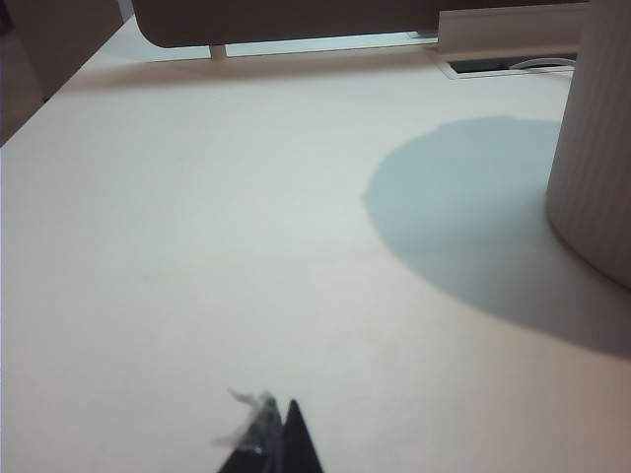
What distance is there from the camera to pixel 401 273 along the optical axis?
0.970ft

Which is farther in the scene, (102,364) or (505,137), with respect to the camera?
(505,137)

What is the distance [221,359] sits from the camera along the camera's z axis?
0.249 m

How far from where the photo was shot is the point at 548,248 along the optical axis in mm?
308

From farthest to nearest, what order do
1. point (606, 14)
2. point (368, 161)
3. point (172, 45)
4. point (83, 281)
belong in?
point (172, 45), point (368, 161), point (83, 281), point (606, 14)

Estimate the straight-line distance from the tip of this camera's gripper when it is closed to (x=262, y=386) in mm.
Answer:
146

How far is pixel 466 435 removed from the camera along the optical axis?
0.209 meters

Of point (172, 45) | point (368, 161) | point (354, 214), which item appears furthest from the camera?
point (172, 45)

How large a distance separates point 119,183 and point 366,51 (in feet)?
1.443

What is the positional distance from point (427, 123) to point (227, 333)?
1.060 feet

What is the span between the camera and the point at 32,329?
0.891 feet

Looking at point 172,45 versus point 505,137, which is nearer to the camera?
point 505,137

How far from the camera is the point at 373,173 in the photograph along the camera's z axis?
398 mm

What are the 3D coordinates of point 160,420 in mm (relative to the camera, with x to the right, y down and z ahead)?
(-81, 90, 222)

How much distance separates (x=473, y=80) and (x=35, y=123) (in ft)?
1.730

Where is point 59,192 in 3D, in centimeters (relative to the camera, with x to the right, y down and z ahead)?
(-23.3, -4.0, 39.6)

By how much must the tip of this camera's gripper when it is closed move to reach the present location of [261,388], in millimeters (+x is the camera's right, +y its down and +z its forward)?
(-23, 41, 138)

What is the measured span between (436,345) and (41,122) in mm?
511

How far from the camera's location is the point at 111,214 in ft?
1.200

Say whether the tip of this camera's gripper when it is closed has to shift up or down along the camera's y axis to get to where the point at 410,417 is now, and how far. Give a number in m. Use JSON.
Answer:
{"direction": "down", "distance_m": 0.049}

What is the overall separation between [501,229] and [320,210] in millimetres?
136

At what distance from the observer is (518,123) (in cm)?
46.3

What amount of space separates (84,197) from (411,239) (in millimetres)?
279

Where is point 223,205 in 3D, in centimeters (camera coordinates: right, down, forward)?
(-8.3, -2.7, 37.0)

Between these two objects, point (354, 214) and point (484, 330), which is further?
point (354, 214)

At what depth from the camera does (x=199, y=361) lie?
248 millimetres

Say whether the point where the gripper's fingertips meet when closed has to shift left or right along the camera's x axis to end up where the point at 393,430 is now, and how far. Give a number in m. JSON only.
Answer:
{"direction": "right", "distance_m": 0.042}
